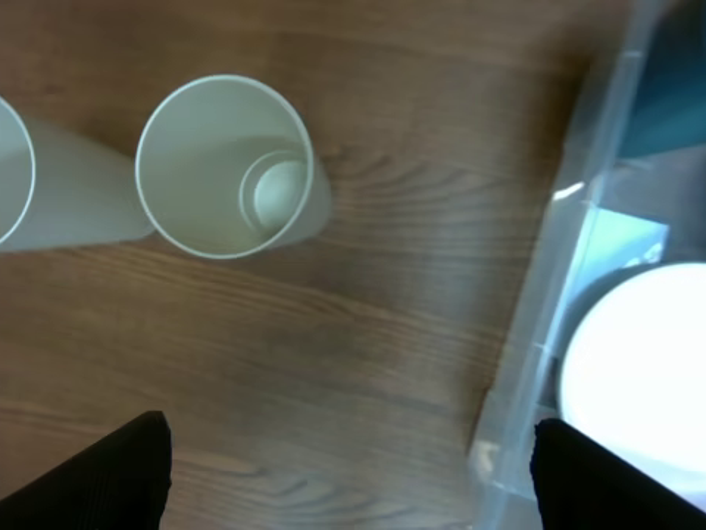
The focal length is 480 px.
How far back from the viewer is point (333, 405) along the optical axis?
40.5cm

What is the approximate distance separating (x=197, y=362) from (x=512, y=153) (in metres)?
0.317

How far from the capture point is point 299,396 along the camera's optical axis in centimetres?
40.8

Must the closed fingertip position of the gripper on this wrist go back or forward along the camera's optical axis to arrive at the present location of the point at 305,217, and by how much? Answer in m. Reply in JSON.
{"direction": "forward", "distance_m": 0.164}

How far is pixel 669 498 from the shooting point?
63 millimetres

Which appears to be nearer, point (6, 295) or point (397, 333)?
point (397, 333)

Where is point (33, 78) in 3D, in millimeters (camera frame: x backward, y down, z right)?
(-421, -165, -283)

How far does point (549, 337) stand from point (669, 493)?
20.5 centimetres

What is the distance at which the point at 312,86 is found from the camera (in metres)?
0.397

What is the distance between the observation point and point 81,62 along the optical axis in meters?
0.416

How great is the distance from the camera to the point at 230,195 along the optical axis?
35.7 cm

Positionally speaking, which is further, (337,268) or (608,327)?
(337,268)

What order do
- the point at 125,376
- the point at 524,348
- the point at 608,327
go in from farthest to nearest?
1. the point at 125,376
2. the point at 524,348
3. the point at 608,327

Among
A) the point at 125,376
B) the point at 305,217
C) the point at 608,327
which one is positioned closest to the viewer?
the point at 305,217

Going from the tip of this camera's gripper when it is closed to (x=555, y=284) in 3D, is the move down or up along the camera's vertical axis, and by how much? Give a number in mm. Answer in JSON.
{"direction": "up", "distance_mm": 23}

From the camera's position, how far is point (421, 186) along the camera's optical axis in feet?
1.284

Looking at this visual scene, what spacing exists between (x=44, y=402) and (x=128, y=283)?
137 millimetres

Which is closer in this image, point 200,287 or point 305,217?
point 305,217

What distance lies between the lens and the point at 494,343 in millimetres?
389

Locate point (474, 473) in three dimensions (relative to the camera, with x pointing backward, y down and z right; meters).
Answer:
(-0.395, 0.173, 0.101)

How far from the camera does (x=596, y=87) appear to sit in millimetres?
354

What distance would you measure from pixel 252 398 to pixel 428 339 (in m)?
0.160

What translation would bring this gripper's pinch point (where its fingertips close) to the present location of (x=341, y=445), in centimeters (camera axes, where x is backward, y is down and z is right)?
(-31.0, 11.9, -0.9)

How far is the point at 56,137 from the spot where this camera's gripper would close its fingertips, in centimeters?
27.5

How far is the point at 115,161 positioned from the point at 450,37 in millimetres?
277

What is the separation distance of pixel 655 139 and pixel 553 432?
0.281 meters

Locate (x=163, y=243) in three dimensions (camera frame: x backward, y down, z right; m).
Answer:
(-0.414, -0.018, -0.164)
